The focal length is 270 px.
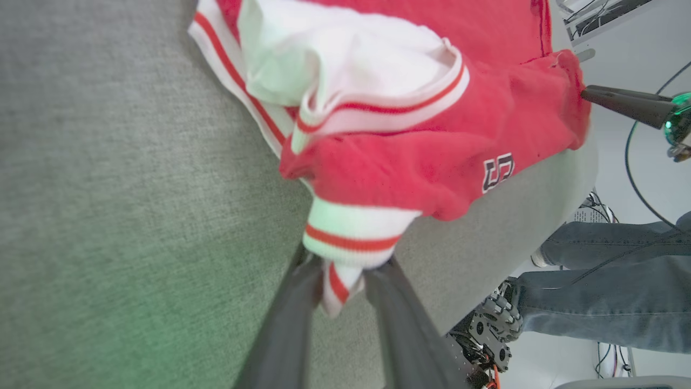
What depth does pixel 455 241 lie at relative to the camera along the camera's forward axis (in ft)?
0.640

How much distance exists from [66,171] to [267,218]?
0.076 meters

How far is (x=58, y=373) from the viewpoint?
8.7 cm

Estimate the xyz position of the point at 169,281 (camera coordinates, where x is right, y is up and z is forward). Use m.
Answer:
(-0.070, -0.038, 0.106)

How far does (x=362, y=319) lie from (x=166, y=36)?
17.2 cm

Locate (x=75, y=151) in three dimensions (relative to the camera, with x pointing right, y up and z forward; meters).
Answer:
(-0.099, 0.013, 0.095)

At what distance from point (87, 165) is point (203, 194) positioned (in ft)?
0.136

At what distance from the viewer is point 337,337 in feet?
0.476

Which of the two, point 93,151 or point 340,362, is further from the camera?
point 340,362

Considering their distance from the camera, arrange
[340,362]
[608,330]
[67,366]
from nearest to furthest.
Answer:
[67,366]
[340,362]
[608,330]

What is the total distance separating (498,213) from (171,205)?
23.8 cm

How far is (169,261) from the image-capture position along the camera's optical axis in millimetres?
106

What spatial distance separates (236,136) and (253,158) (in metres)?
0.012

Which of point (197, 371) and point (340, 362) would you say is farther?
point (340, 362)

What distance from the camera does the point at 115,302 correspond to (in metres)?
0.097

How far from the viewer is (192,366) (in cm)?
10.9

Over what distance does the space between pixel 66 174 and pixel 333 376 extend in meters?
0.153

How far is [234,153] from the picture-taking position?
121 millimetres

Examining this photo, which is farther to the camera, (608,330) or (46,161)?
(608,330)

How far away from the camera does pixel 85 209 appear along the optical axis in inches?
3.75

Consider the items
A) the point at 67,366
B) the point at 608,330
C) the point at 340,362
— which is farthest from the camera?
the point at 608,330

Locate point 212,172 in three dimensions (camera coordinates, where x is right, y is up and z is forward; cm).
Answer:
(-5.6, 0.6, 11.6)

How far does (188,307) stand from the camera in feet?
0.357
